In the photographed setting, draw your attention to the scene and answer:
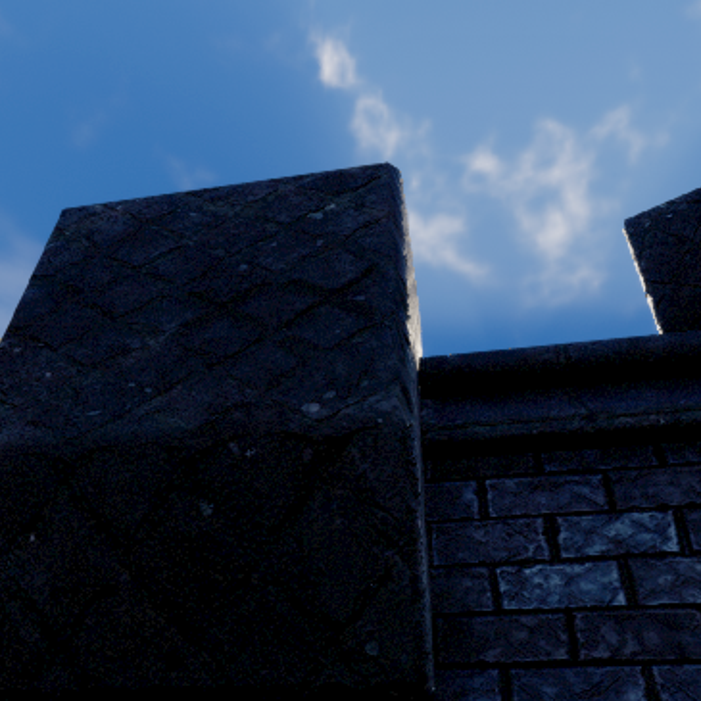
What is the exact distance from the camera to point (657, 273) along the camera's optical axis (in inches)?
110

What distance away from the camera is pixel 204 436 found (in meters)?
1.66

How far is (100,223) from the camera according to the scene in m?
2.43

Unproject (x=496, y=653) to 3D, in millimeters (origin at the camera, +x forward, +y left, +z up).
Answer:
(1597, -407, -845)

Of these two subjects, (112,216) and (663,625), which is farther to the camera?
(112,216)

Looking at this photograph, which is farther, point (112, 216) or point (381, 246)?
point (112, 216)

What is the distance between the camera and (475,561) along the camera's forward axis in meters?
1.79

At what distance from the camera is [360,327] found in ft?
5.99

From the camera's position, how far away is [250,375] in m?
1.77

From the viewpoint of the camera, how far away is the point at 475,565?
70.1 inches

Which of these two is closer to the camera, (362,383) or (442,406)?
(362,383)

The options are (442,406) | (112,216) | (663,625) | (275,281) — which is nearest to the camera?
(663,625)

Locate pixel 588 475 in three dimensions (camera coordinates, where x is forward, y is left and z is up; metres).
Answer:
(1.92, -0.76, -0.40)

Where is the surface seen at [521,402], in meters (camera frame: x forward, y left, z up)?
(2.16, -0.60, -0.19)

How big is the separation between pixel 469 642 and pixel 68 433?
4.22ft

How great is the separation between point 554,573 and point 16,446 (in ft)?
5.27

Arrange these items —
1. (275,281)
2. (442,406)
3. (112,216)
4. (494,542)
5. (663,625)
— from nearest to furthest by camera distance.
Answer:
(663,625) → (494,542) → (275,281) → (442,406) → (112,216)

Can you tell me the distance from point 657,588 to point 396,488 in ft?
2.71

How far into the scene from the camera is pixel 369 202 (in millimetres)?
2225

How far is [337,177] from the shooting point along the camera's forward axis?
92.9 inches

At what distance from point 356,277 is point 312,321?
0.71 feet

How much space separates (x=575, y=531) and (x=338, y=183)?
1.45m

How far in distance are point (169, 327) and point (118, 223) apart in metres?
0.66
